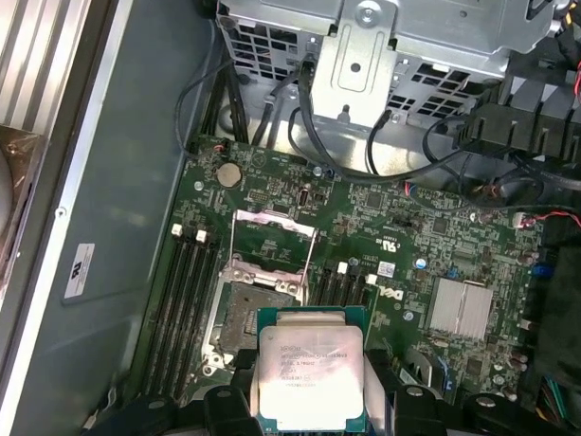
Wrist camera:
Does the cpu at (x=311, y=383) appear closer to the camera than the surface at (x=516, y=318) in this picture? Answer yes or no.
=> Yes.
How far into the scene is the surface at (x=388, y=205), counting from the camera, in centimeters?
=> 31.4 cm.
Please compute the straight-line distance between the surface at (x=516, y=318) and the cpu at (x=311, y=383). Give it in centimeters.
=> 23.6 cm.
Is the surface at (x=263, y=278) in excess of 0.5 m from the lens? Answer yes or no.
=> No.
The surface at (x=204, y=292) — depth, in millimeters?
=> 309 mm.
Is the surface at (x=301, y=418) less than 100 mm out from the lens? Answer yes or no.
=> No.
